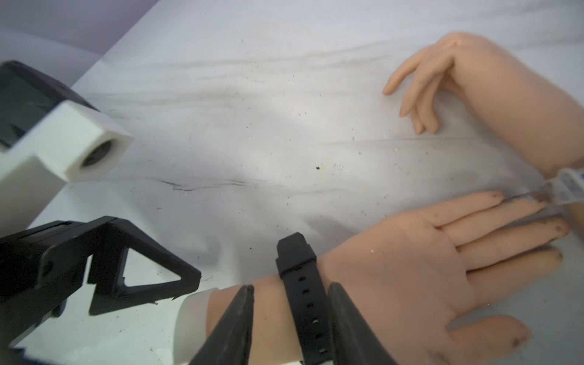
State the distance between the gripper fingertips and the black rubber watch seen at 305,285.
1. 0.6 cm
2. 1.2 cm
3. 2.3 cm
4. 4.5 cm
3
